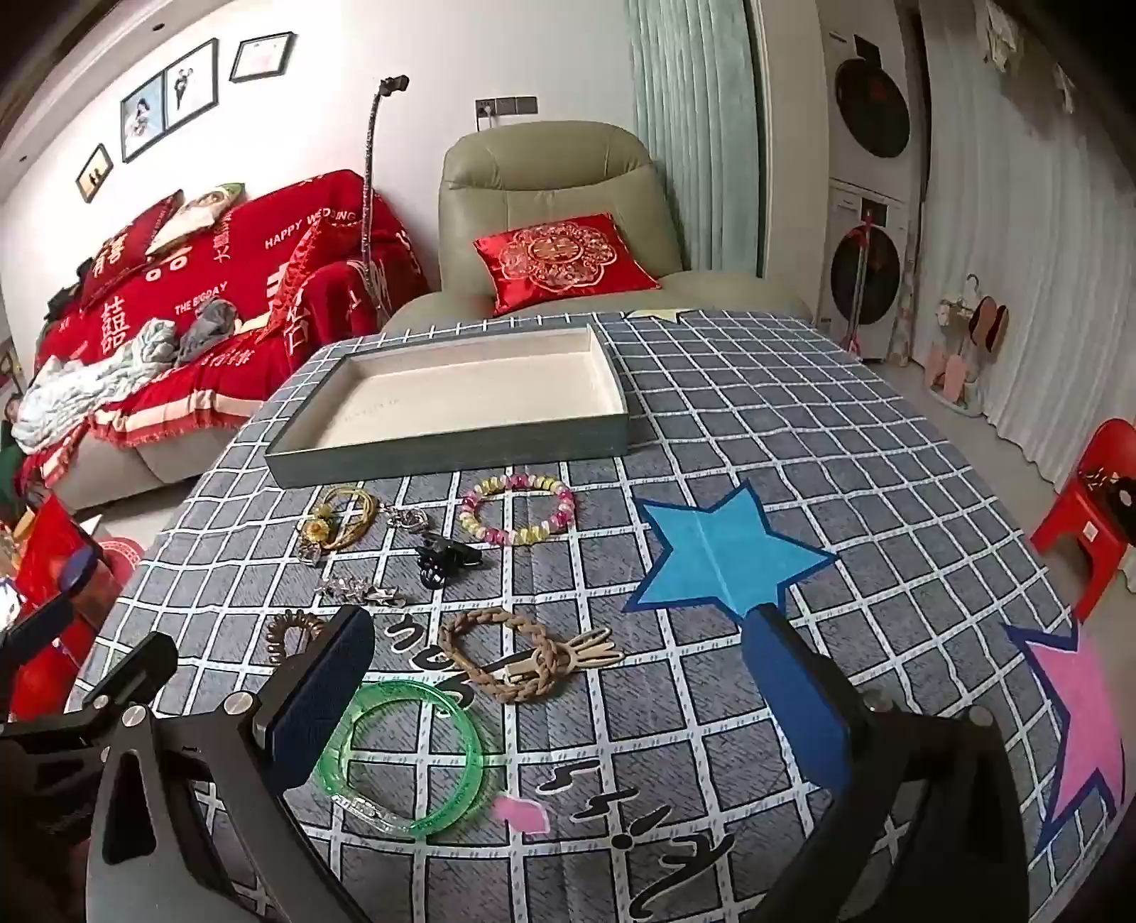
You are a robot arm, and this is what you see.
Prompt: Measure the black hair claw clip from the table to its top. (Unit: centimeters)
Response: I'd say 1.6 centimetres.

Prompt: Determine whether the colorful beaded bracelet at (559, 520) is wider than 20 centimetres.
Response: No.

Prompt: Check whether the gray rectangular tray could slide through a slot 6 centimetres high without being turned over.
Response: Yes.

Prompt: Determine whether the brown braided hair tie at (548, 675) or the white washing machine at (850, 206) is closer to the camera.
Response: Going with the brown braided hair tie.

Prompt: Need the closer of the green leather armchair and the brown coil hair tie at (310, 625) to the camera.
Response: The brown coil hair tie, I think.

